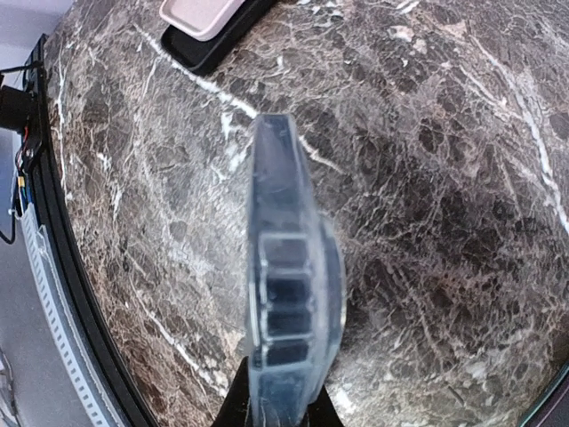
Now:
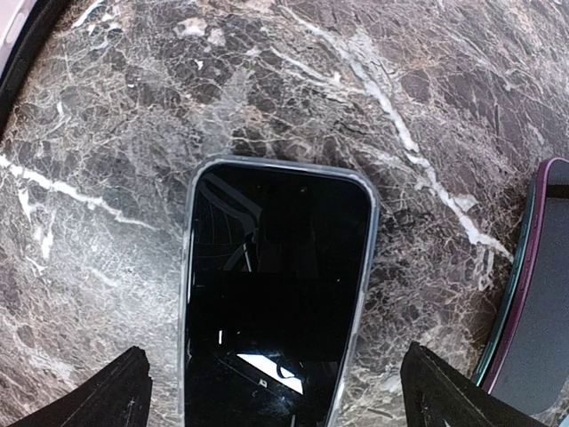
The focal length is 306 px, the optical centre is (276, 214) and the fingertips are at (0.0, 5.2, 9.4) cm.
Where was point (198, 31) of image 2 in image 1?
[406, 37]
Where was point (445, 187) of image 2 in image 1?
[566, 211]
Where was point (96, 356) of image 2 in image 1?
[242, 263]
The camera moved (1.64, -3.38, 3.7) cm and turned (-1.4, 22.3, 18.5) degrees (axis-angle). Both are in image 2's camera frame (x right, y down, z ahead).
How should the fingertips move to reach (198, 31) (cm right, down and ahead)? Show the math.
In image 1: (406, 37)
Lens distortion: too large to triangulate
Estimated depth ≈ 12.6 cm
Right of the camera ≈ -3.7 cm
Down from the camera ≈ -8.8 cm
Offset = (right, down, depth) - fingertips = (-3.7, -8.8, 12.6) - (0.0, 5.2, 9.4) = (-3.7, -14.0, 3.2) cm
Would the fingertips close on that exact spot? no
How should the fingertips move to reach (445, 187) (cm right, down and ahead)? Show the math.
In image 1: (566, 211)
Lens distortion: too large to triangulate
Estimated depth ≈ 12.6 cm
Right of the camera ≈ 7.8 cm
Down from the camera ≈ -1.2 cm
Offset = (right, down, depth) - fingertips = (7.8, -1.2, 12.6) - (0.0, 5.2, 9.4) = (7.8, -6.4, 3.2) cm
Would the fingertips close on that exact spot? no
